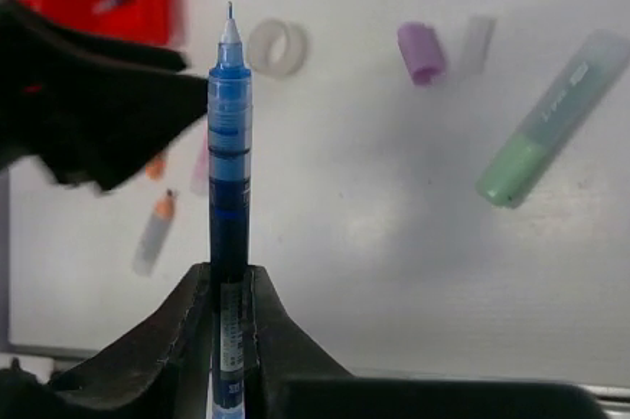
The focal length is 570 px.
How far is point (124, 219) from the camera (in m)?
0.665
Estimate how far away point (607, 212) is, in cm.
32.8
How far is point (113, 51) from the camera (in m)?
0.322
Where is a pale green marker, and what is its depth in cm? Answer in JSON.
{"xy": [604, 55], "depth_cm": 33.1}
